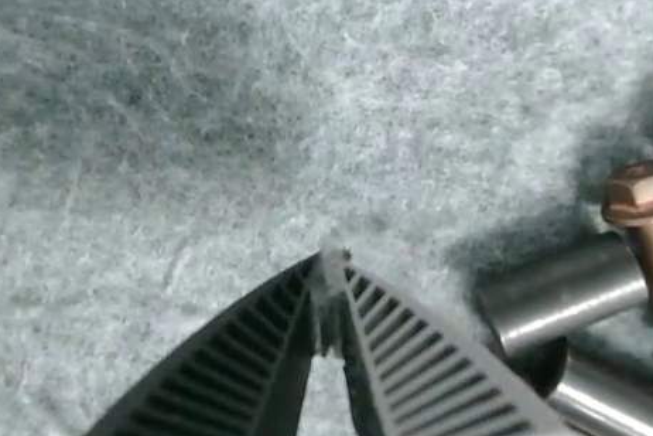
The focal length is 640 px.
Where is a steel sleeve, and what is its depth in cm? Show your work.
Pixel: (564, 295)
Endpoints: (487, 321), (636, 261)
Apparent size = √((636 - 487)² + (321 - 261)²) = 161 px
True size ≈ 3.5 cm
Distance from the camera = focal length × true size / apparent size = 640 × 3.5 / 161 = 13.9 cm
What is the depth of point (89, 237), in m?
0.149
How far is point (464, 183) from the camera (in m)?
0.149
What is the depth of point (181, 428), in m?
0.084
